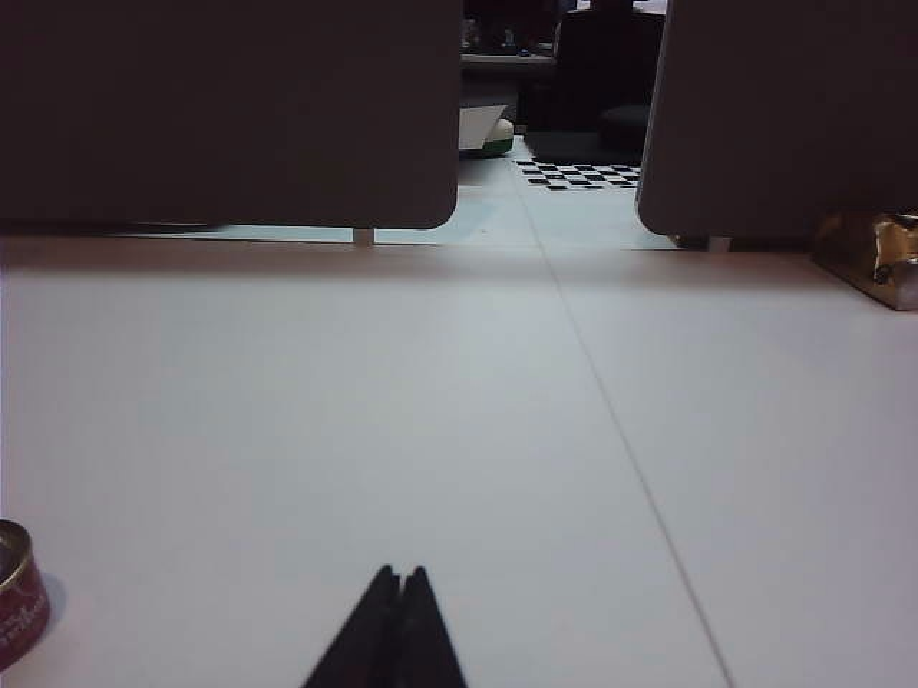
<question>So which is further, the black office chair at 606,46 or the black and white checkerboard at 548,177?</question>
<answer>the black office chair</answer>
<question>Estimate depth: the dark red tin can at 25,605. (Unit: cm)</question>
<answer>26.1 cm</answer>
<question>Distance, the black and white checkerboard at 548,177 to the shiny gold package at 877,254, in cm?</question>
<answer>51.8 cm</answer>
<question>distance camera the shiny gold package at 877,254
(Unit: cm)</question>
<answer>63.8 cm</answer>
